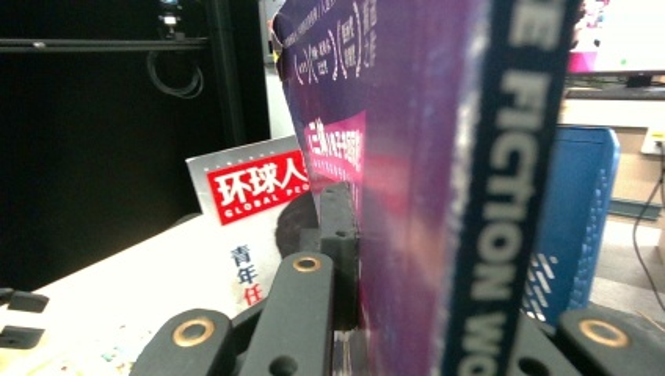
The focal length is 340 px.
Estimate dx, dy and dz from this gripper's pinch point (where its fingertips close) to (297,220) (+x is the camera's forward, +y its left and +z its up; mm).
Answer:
(237, 44, -26)

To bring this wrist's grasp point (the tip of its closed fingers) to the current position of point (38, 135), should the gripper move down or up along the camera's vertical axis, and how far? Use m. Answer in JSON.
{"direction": "up", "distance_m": 0.198}

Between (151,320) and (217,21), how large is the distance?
146.3cm

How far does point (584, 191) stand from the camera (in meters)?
0.317

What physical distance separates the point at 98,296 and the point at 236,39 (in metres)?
1.401

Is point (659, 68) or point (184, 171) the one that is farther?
point (184, 171)

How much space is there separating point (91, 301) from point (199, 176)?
0.418 metres

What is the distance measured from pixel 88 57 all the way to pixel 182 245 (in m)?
1.080

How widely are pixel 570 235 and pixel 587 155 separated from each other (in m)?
0.082

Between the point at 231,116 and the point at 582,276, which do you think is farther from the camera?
the point at 231,116

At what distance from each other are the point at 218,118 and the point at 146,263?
4.478 feet

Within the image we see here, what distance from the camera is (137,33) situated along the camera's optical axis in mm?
1434

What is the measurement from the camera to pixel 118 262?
0.653 meters

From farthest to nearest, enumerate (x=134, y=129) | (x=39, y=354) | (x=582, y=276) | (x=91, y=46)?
(x=134, y=129) → (x=91, y=46) → (x=39, y=354) → (x=582, y=276)

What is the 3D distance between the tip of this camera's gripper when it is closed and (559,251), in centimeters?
32.9

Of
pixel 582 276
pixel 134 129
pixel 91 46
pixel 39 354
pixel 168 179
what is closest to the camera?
pixel 582 276

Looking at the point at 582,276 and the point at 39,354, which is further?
the point at 39,354

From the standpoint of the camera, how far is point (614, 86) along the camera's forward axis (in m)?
1.432

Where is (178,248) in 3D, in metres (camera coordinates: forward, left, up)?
(0.690, 0.311, -0.123)

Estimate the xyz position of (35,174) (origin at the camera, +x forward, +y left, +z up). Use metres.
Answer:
(1.247, 1.092, 0.049)

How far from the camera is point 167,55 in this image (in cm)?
156.8

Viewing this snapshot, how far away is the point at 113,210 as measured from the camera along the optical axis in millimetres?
1511

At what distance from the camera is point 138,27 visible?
4.712ft

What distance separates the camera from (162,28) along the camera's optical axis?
1516 mm

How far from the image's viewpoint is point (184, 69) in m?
1.653

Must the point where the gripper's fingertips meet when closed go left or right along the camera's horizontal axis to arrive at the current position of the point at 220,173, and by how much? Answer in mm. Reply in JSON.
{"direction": "left", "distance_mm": 107}

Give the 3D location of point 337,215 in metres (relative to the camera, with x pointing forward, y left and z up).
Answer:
(0.096, -0.002, -0.008)
